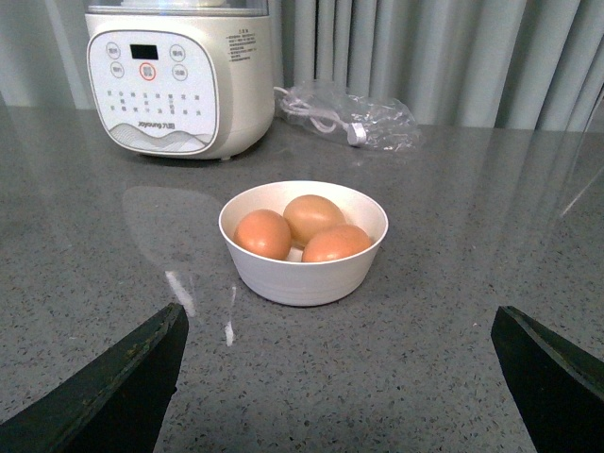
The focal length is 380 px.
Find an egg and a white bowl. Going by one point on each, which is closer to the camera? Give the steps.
Egg: at (262, 233), depth: about 26.6 cm
White bowl: at (290, 282), depth: about 23.4 cm
Depths: 23.4 < 26.6
Closer to the camera: white bowl
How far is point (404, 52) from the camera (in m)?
0.641
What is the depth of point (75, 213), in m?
0.370
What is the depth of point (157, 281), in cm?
28.0
